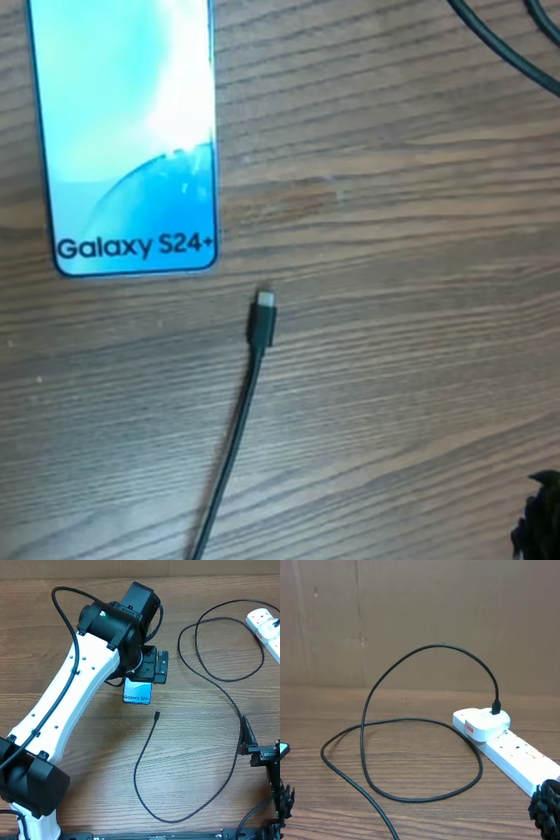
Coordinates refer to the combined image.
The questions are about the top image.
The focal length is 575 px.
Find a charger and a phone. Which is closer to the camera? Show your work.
Charger: at (244, 397), depth ~ 29.7 cm
Phone: at (124, 131), depth ~ 24.5 cm
Compare the depths: 24.5 < 29.7
Closer to the camera: phone
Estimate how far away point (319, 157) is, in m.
0.269
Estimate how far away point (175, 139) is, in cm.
24.9
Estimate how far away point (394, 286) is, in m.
0.292
